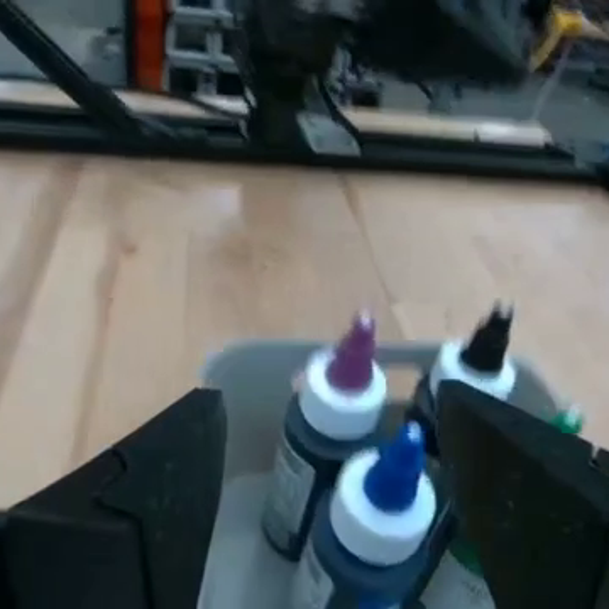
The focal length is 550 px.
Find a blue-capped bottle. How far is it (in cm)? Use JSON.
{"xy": [362, 567], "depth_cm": 15.2}
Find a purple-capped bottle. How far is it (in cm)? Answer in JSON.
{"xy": [335, 408], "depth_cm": 17.4}
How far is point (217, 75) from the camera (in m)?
1.980
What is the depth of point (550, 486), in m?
0.070
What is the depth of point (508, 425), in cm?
8.4
